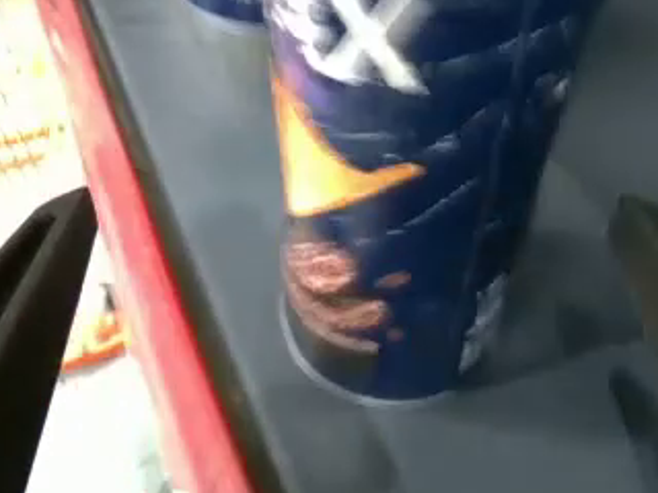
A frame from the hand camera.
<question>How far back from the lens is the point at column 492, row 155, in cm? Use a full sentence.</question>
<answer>The point at column 492, row 155 has a depth from the camera of 12.4 cm.</answer>
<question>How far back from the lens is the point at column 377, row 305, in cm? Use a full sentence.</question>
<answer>The point at column 377, row 305 has a depth from the camera of 15.8 cm.</answer>
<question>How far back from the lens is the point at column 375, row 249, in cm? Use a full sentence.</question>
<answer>The point at column 375, row 249 has a depth from the camera of 14.4 cm.</answer>
